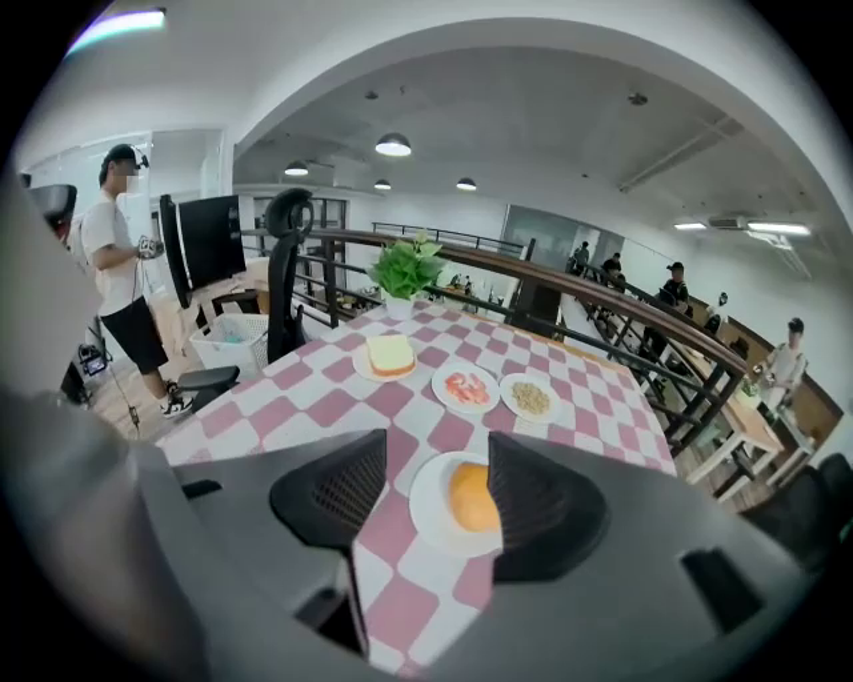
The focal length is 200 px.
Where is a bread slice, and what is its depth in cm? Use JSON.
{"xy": [389, 356], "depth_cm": 45.3}
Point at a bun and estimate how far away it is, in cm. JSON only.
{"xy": [469, 497], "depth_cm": 20.3}
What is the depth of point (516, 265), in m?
0.765
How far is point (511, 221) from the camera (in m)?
4.832
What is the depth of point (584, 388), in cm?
48.1
